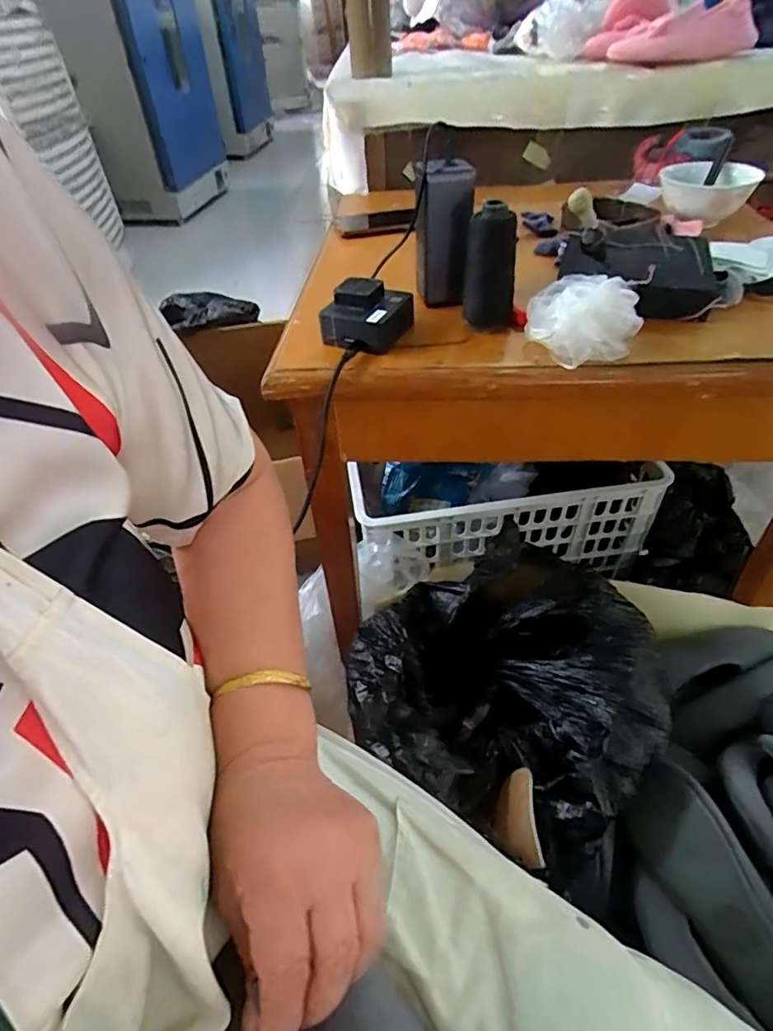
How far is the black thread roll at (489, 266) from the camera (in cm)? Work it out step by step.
Opposite edges: (492, 200), (486, 332)
Actual span ≈ 12.6 cm
Span in pixels = sqrt((492 - 486)^2 + (332 - 200)^2) = 132 px
Focal length ≈ 560 px
Distance = focal length * actual span / span in pixels = 560 * 12.6 / 132 = 53.5 cm
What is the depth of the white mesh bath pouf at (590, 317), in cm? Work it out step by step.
Opposite edges: (525, 324), (643, 324)
Actual span ≈ 10.8 cm
Span in pixels = 643 - 525 = 118 px
Distance = focal length * actual span / span in pixels = 560 * 10.8 / 118 = 51.3 cm
